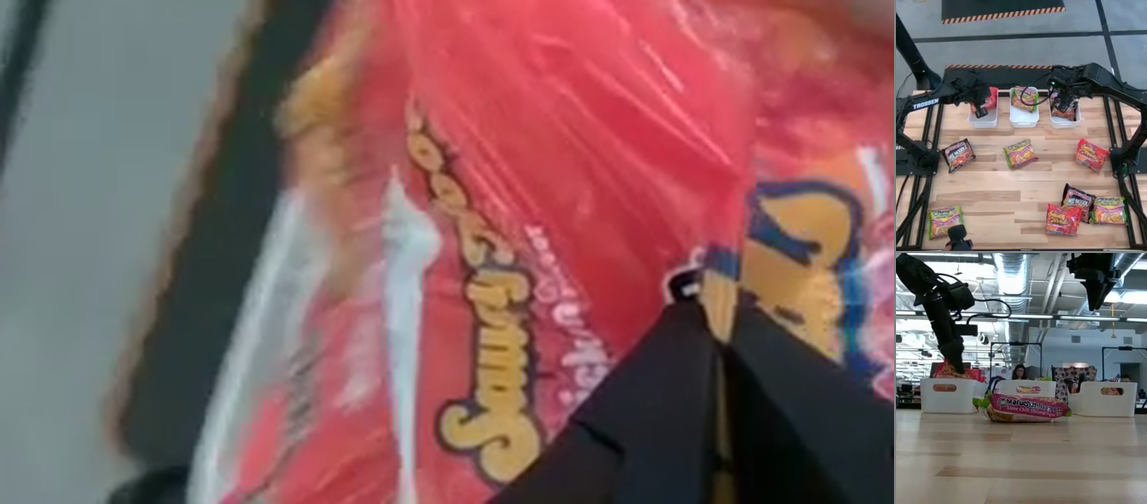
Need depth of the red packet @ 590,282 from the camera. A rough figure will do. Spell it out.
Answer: one hundred twelve millimetres
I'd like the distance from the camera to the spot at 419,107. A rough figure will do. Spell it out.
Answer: one hundred twenty-six millimetres
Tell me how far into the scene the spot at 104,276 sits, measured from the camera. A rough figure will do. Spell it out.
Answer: one thousand five hundred twenty-nine millimetres
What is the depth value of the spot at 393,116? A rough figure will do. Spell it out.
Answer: one hundred thirty-seven millimetres
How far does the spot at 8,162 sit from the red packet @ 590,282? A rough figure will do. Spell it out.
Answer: one thousand seven hundred one millimetres
